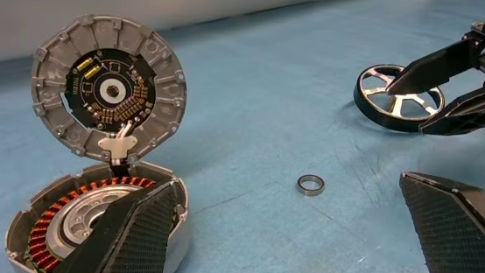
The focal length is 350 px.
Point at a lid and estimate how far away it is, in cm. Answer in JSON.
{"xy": [109, 87], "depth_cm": 20.1}
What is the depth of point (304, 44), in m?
0.469
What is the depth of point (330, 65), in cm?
41.3
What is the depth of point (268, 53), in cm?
44.0
